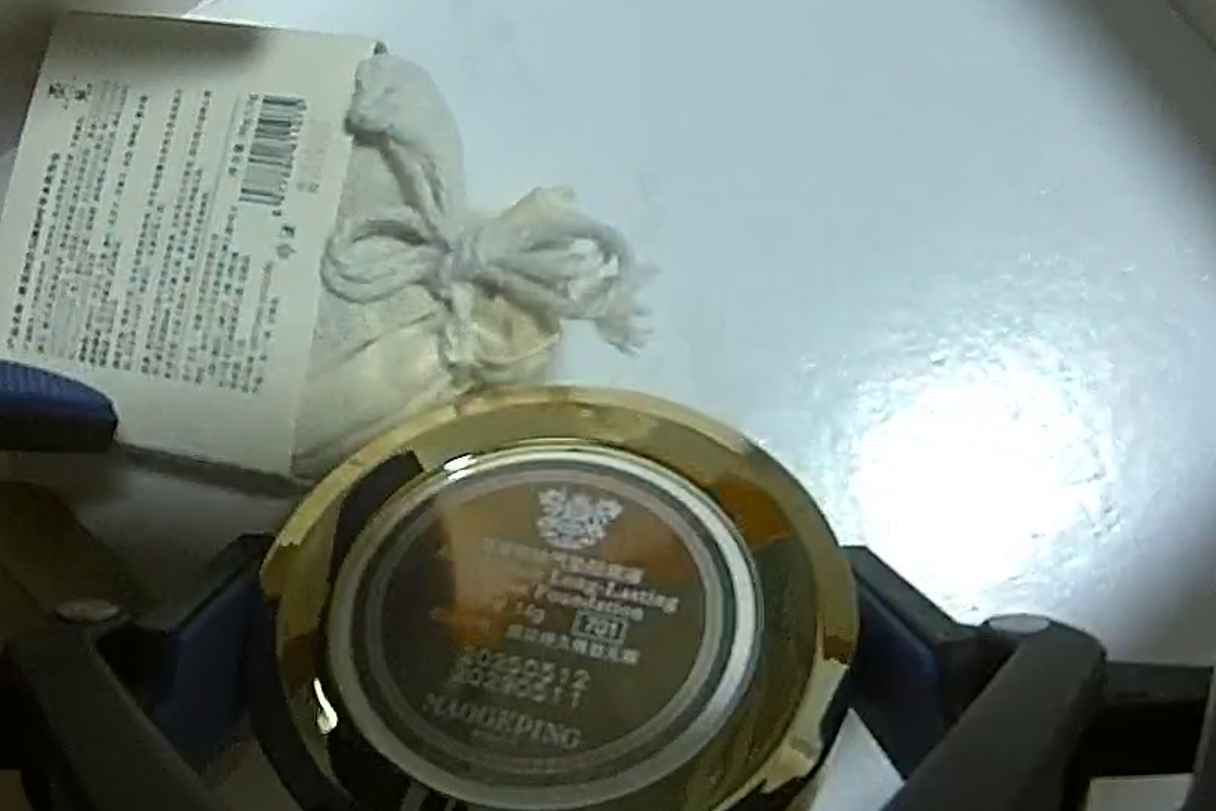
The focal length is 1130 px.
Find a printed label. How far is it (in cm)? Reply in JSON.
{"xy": [174, 219], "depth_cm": 15.9}
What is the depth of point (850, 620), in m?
0.11
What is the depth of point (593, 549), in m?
0.12
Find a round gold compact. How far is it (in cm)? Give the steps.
Position in the image: (563, 623)
Opposite edges: (267, 603), (856, 620)
Size in the image = sqrt((856 - 267)^2 + (620 - 603)^2) = 589 px
Actual size ≈ 6.2 cm
Depth = focal length * actual size / size in the image = 1130 * 6.2 / 589 = 11.9 cm
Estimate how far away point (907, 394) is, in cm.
17.8
